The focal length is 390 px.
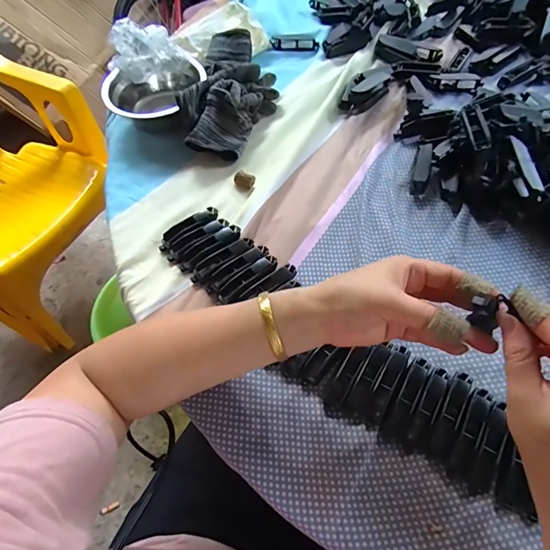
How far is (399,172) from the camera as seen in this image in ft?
1.554

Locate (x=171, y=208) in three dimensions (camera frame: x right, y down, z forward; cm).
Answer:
(-12.6, -8.1, 47.4)

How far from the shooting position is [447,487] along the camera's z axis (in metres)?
0.307

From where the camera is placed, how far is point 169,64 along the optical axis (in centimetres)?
54.6

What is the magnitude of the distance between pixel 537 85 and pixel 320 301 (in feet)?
1.696

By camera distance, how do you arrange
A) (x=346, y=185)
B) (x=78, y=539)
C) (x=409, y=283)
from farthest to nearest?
(x=346, y=185), (x=409, y=283), (x=78, y=539)

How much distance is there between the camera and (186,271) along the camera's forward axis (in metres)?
0.420

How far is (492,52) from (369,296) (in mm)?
532

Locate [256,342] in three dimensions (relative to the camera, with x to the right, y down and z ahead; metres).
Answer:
(-0.014, 0.053, 0.302)

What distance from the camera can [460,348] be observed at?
0.848 feet

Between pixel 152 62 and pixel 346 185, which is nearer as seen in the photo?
pixel 346 185

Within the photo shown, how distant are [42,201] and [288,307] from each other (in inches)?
46.63

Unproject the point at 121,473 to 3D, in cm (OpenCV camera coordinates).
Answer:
(-41.6, 53.7, 105.7)

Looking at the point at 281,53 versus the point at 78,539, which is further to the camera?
the point at 281,53

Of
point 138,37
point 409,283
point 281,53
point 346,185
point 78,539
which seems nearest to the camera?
point 78,539

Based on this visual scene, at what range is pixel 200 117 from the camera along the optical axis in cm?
48.4

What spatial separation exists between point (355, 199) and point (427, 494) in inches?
11.81

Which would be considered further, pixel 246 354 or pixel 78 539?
pixel 246 354

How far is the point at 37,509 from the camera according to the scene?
0.222 m

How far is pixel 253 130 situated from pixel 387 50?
0.878 ft

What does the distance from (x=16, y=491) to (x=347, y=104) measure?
542mm

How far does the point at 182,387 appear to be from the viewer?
321 millimetres

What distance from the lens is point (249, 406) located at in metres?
0.346
